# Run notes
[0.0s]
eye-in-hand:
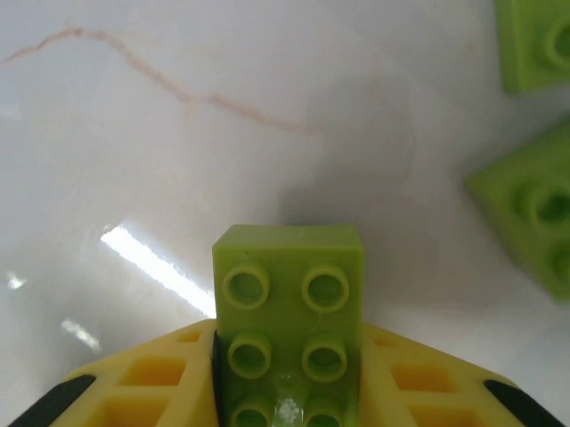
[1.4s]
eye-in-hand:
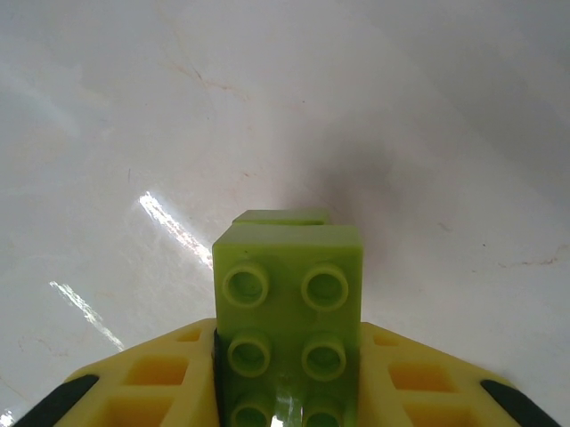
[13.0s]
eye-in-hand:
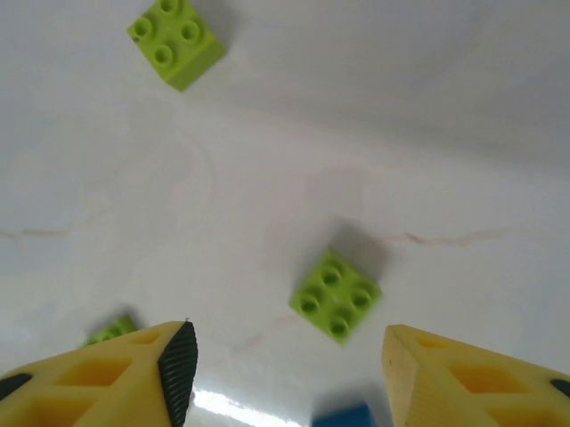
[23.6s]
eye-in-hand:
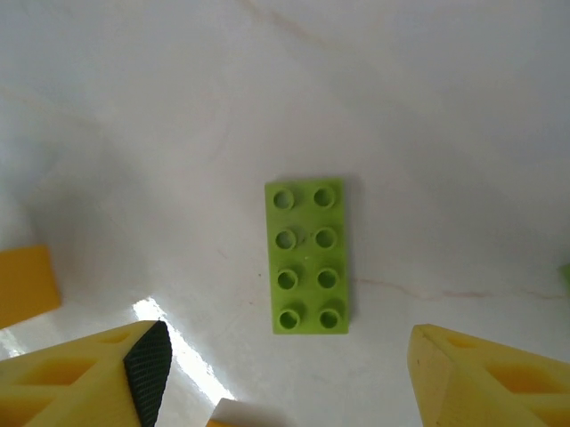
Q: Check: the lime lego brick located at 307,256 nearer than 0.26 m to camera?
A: Yes.
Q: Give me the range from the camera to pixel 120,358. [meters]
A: Approx. 0.070 m.
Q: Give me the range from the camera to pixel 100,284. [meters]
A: Approx. 0.166 m.
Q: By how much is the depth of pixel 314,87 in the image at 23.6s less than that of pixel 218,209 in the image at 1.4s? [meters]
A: 0.030 m.
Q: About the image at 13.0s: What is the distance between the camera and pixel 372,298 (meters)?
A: Approx. 0.157 m.
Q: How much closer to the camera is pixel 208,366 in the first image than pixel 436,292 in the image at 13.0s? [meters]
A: 0.104 m.
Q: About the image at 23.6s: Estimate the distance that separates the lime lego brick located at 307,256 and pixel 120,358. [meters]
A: Approx. 0.085 m.
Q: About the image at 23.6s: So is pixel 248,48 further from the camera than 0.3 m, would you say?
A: No.
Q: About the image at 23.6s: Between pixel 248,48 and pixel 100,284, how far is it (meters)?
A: Approx. 0.129 m.
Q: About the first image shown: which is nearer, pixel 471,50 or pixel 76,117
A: Pixel 471,50.
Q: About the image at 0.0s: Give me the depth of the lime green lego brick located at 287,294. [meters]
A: Approx. 0.076 m.
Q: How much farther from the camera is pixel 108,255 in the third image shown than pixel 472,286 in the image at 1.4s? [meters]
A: 0.029 m.
